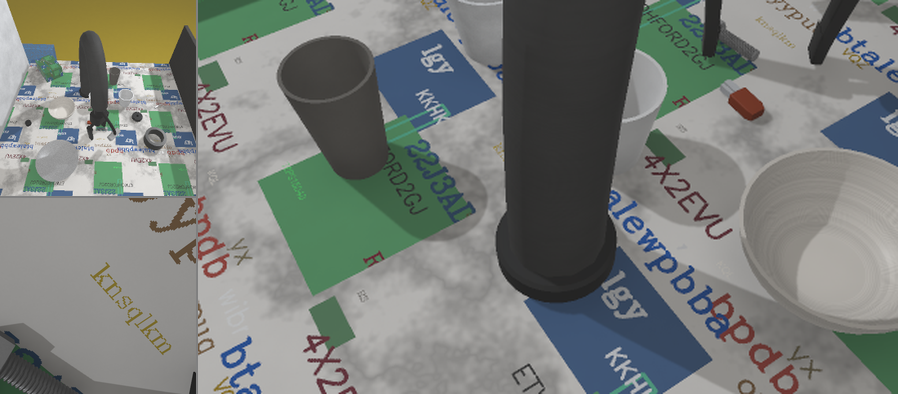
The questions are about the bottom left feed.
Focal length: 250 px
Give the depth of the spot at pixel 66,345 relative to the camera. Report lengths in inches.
4.4 inches.
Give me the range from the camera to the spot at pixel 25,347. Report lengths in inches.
4.4 inches.
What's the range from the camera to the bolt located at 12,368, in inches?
3.9 inches.
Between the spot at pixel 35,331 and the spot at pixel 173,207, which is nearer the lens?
The spot at pixel 173,207.
